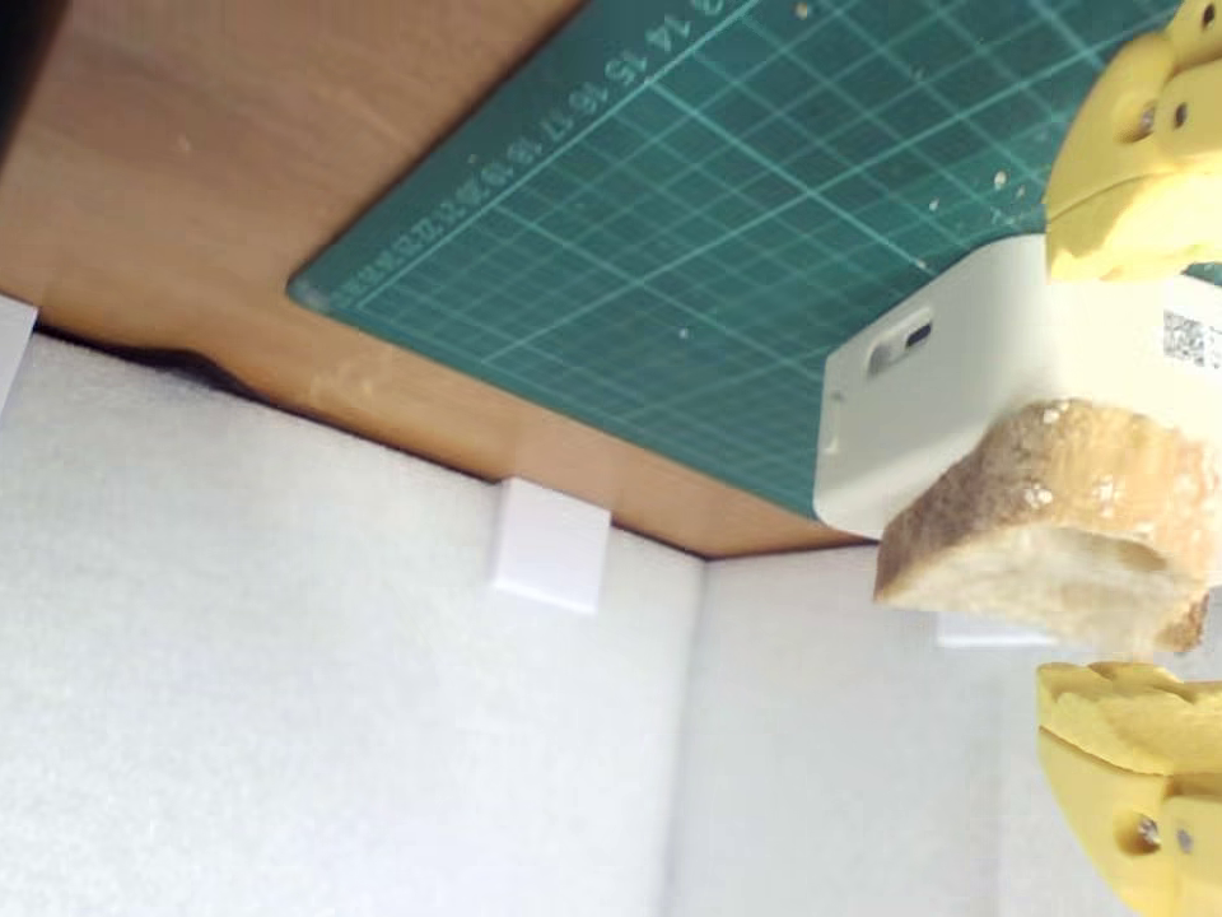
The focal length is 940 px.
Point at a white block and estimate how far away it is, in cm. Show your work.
Location: (547, 524)
Endpoints: (539, 602), (557, 492)
Size in the image = sqrt((557 - 539)^2 + (602 - 492)^2) = 111 px
True size: about 6.9 cm
Depth = focal length * true size / size in the image = 940 * 6.9 / 111 = 58.4 cm
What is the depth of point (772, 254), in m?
0.301
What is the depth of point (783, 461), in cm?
46.3
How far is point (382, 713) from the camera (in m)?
0.514
